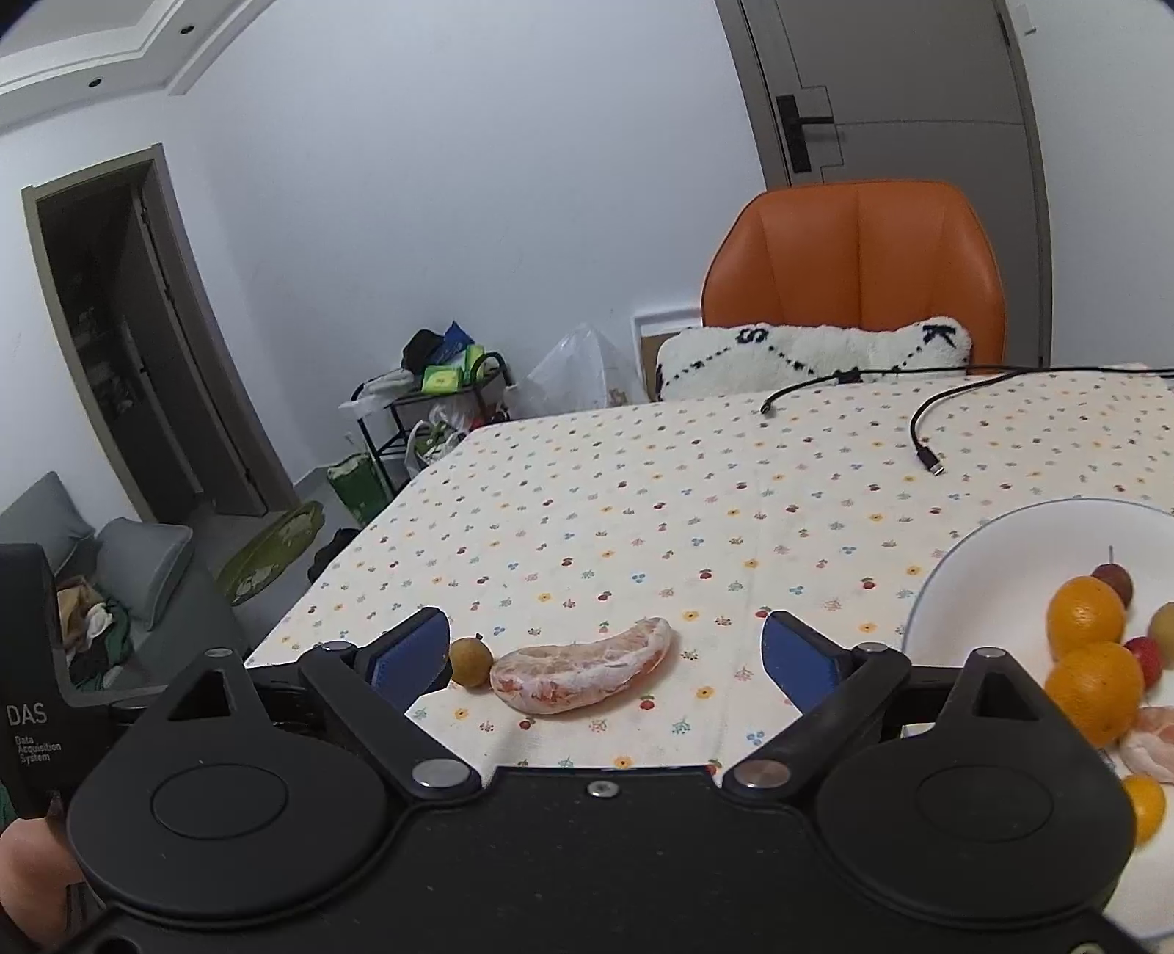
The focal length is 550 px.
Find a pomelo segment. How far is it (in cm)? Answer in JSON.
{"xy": [582, 675], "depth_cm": 22.2}
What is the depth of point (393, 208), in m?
1.696
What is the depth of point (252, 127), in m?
1.606
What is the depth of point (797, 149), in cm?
124.6
